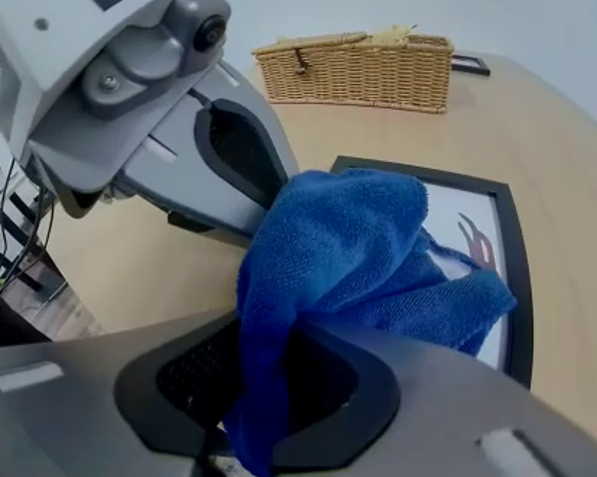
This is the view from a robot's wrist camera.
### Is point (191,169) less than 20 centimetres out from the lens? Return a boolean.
true

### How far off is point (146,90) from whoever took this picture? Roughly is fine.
Roughly 5 centimetres from the viewpoint.

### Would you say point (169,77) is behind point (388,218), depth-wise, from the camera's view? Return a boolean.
false

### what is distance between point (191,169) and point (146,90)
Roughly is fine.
My estimate is 3 centimetres.

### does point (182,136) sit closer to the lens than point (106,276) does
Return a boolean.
true

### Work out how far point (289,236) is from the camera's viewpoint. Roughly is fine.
The depth is 10 centimetres.

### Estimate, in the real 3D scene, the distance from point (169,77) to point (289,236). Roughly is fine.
Just about 8 centimetres.

